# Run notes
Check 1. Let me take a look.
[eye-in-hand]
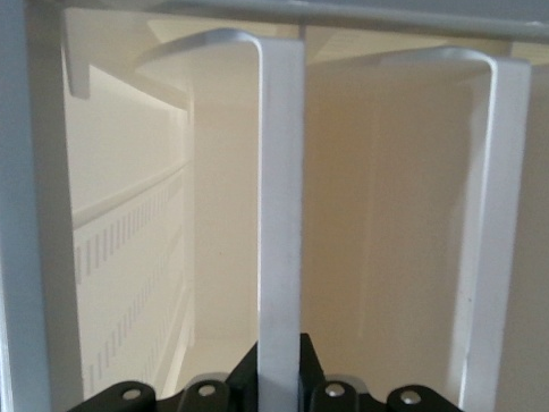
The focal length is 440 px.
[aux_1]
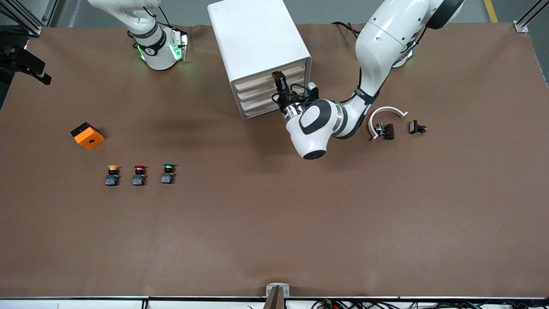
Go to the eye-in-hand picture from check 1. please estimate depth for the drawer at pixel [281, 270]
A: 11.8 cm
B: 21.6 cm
A: 11.8 cm
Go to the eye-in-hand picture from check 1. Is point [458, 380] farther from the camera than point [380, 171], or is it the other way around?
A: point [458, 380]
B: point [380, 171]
B: point [380, 171]
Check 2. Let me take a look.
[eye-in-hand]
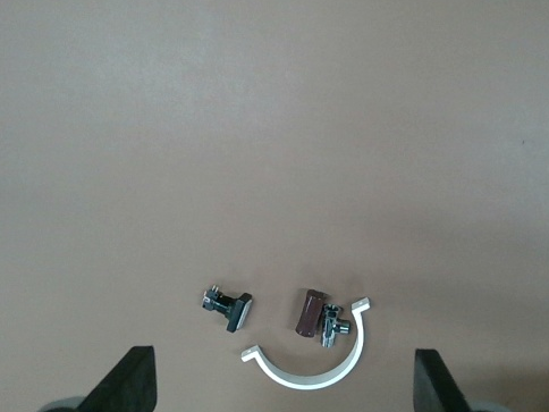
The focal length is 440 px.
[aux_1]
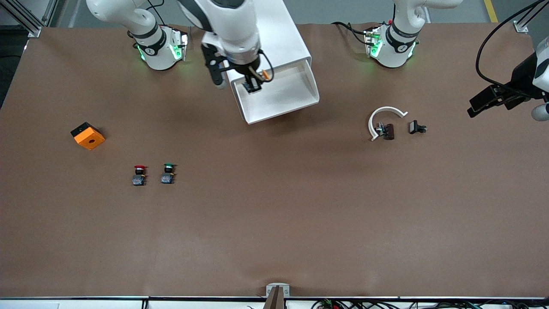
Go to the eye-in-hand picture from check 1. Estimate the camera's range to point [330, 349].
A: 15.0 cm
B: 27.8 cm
B: 27.8 cm
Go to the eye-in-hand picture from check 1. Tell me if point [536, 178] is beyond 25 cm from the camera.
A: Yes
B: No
B: No
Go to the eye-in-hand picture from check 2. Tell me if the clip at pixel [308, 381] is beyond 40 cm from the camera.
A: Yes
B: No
A: Yes
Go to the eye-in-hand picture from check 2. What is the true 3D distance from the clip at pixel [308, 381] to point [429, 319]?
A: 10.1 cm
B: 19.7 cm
B: 19.7 cm
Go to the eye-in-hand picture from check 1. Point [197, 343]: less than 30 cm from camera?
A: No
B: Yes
A: No
